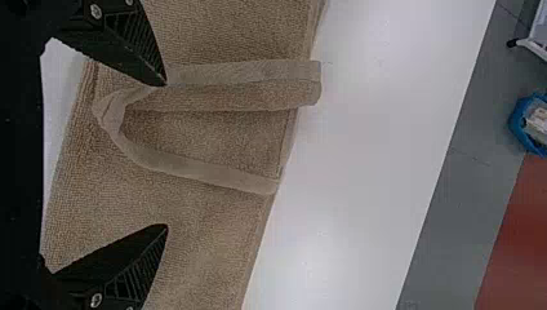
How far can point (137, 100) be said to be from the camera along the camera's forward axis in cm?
19.7

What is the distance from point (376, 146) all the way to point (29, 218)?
0.952ft

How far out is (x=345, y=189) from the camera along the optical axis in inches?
11.87

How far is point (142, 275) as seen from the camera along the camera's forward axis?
0.14 m

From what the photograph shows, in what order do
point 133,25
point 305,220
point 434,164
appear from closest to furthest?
point 133,25 → point 305,220 → point 434,164

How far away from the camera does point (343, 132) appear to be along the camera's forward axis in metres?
0.29

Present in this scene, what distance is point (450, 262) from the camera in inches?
59.29

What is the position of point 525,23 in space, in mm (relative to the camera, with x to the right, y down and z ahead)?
(1322, -692, 1485)

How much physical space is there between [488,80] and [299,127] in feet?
5.36

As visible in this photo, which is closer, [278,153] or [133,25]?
[133,25]

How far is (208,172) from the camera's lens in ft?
0.78

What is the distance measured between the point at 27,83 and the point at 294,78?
0.17 m

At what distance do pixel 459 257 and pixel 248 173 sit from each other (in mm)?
1728

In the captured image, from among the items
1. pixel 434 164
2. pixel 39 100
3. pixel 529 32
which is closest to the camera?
pixel 39 100

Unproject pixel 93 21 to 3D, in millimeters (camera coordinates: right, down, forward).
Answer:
(-74, -54, 112)

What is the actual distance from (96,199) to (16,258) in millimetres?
141

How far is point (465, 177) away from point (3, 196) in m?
1.76

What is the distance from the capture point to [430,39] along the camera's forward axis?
31.8 centimetres

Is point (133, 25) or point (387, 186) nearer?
point (133, 25)

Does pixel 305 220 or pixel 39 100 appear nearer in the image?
pixel 39 100

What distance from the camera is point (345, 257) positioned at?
1.019ft

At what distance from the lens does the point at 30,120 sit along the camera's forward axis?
92mm

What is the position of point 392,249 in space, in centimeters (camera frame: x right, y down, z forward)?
(13.7, 11.4, 33.1)
